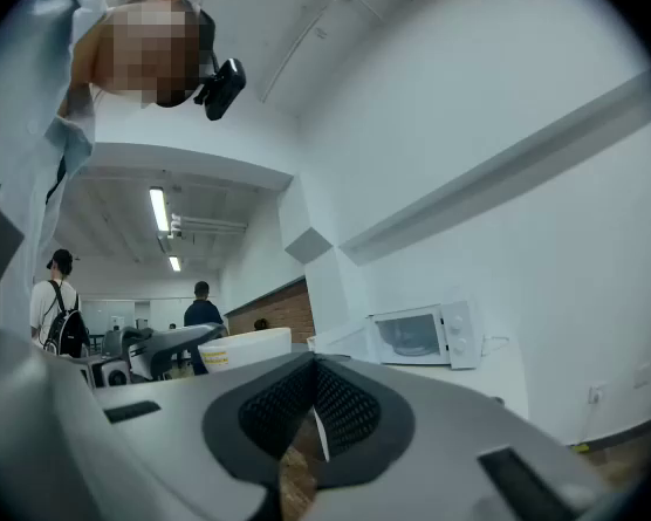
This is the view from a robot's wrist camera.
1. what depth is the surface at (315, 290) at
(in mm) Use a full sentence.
Measured from the camera, the surface at (315, 290) is 1285 mm away.
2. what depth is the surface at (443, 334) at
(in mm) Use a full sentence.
Measured from the camera, the surface at (443, 334) is 553 mm away.
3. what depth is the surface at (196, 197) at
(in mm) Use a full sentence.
Measured from the camera, the surface at (196, 197) is 2310 mm away.
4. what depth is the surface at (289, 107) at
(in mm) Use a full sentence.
Measured from the camera, the surface at (289, 107) is 1472 mm away.
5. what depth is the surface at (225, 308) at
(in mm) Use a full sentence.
Measured from the camera, the surface at (225, 308) is 4253 mm away.
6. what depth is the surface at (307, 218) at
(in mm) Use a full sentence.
Measured from the camera, the surface at (307, 218) is 1130 mm away.
